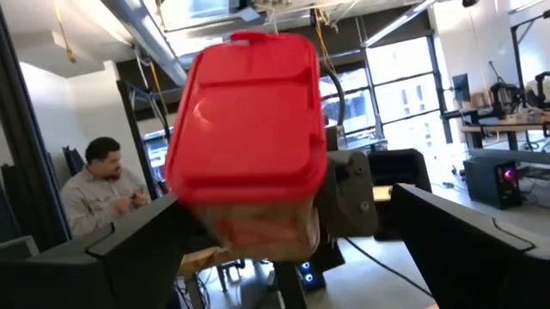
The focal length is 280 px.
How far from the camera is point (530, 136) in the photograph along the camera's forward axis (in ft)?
9.809

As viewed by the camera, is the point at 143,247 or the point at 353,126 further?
the point at 353,126

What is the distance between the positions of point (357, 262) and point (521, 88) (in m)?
2.592

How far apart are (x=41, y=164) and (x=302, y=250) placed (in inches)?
19.11

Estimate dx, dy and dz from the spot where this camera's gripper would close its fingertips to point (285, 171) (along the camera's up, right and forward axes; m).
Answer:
(0.013, -0.007, -0.030)

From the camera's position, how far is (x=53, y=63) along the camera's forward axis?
3.363 meters

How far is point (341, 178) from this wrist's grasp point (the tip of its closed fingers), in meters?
0.088

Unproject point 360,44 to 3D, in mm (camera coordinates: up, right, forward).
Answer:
(1754, 1399, 4483)

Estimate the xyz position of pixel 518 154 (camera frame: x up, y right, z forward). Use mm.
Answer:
(-10, 2506, 2830)

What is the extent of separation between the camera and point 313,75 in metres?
0.096

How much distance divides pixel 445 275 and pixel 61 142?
422.2cm

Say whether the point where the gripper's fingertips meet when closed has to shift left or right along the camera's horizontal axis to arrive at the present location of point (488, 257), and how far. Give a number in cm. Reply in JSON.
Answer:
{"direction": "right", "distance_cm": 4.0}

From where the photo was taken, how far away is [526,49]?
313.5cm

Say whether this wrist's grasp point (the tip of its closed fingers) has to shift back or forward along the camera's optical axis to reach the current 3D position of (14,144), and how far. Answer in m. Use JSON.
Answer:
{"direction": "forward", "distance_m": 0.309}

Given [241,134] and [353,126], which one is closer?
[241,134]

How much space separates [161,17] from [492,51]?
13.126ft

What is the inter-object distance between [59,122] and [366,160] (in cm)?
423.5

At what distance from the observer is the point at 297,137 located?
0.275 ft

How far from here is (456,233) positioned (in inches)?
2.95

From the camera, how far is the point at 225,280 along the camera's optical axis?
8.713 ft

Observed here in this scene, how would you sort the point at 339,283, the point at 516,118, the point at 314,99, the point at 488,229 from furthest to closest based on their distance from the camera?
the point at 516,118 > the point at 339,283 > the point at 314,99 > the point at 488,229

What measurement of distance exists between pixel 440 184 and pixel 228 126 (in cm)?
439.7

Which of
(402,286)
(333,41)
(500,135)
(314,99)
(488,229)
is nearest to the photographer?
(488,229)

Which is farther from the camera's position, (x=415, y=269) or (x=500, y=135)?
(x=500, y=135)

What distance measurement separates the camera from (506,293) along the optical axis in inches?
2.42

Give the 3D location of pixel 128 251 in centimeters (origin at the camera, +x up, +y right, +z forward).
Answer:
(-2.3, -3.4, 6.5)

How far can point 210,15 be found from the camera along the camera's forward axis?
10.631ft
